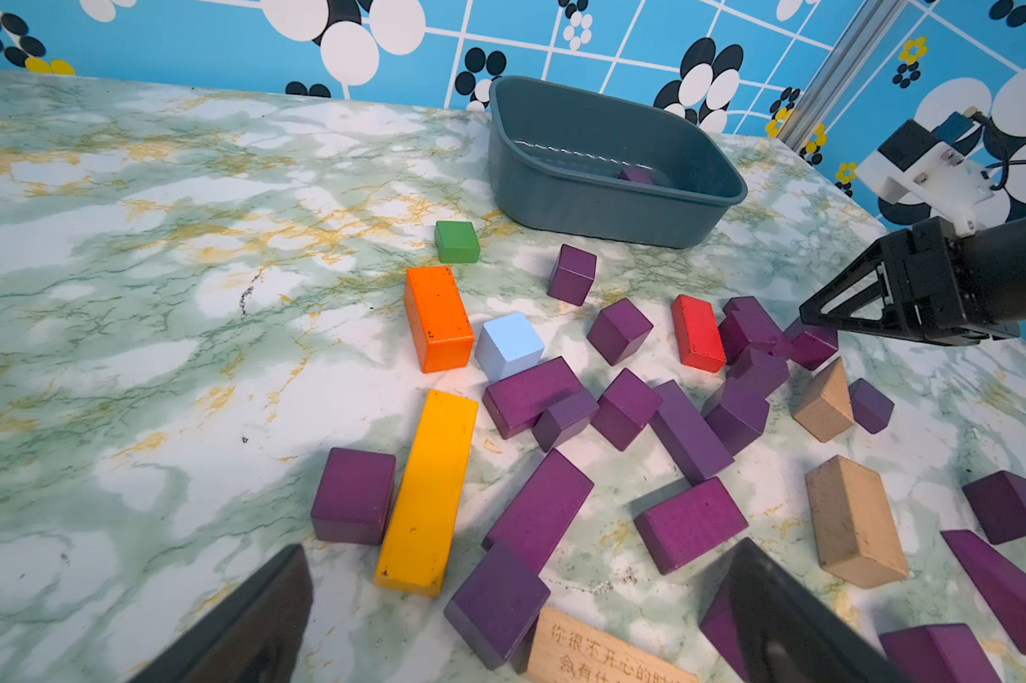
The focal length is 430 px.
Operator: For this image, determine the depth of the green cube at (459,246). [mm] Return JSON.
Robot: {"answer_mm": 329}
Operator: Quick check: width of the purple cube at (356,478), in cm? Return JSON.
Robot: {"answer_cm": 3.1}
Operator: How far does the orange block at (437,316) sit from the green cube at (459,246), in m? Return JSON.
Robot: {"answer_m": 0.087}
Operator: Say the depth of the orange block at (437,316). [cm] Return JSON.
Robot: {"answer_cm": 25.9}
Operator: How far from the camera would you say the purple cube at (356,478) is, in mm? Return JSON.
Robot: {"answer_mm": 190}
